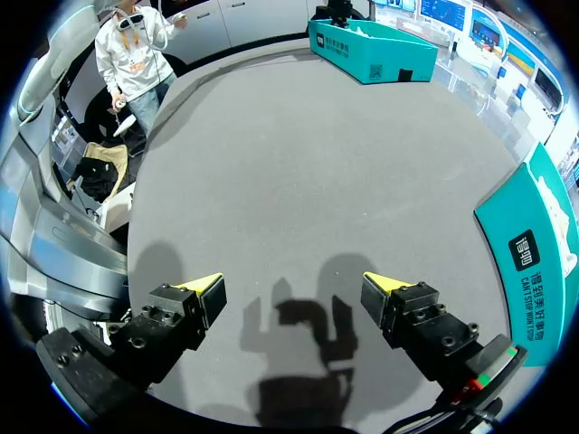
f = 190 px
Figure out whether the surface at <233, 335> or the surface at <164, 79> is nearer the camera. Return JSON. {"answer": "surface at <233, 335>"}
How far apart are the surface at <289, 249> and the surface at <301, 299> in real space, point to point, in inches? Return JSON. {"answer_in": 2.6}
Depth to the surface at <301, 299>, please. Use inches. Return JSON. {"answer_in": 8.1}
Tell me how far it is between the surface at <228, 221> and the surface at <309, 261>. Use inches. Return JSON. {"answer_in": 5.1}
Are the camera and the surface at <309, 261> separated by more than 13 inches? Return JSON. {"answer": false}
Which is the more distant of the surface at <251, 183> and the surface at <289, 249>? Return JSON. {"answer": "surface at <251, 183>"}
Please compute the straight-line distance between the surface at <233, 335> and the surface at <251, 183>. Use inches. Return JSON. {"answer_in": 8.7}
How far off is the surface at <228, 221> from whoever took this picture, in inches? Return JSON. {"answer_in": 10.5}
